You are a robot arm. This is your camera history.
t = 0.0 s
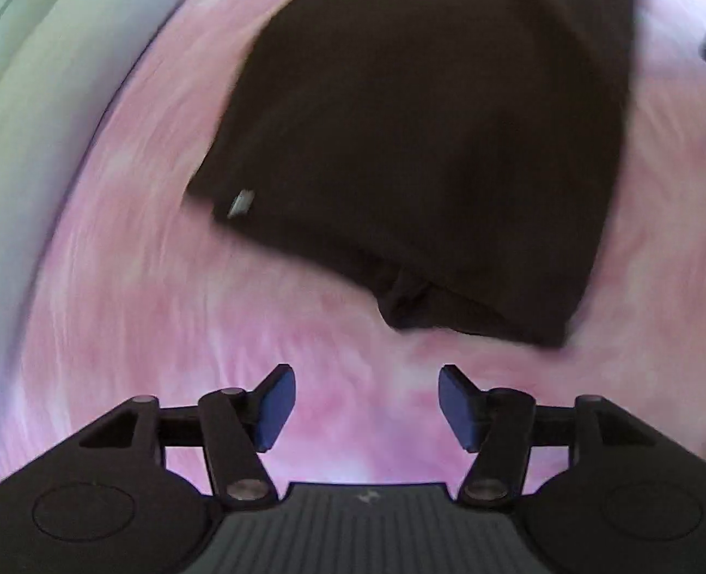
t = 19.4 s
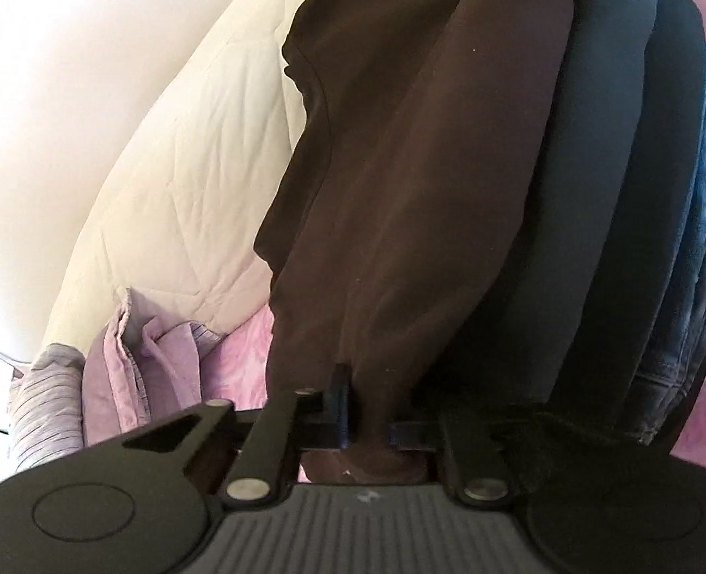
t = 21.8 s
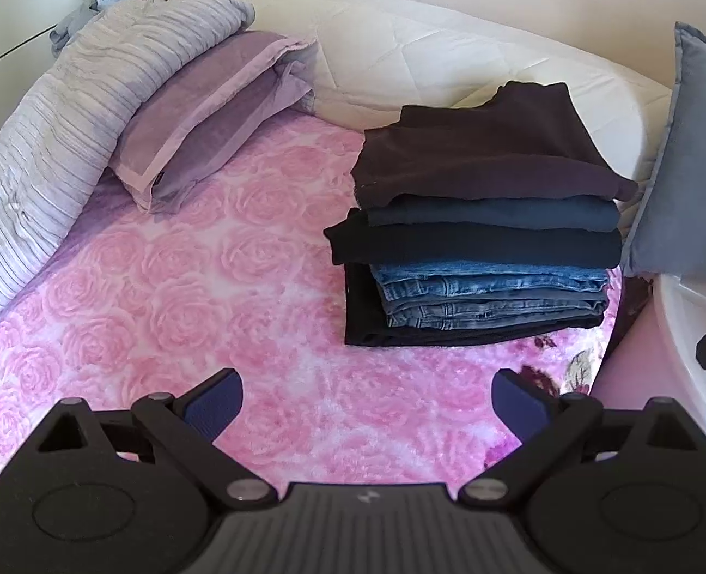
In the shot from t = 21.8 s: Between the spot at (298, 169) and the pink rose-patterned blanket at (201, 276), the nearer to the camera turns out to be the pink rose-patterned blanket at (201, 276).
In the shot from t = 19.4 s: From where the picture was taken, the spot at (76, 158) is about 58.9cm away.
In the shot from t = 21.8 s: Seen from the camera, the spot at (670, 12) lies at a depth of 45.7cm.
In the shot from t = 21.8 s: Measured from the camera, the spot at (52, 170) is 56.4cm away.
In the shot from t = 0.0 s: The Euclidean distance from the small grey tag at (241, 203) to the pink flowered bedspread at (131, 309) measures 15.6cm.
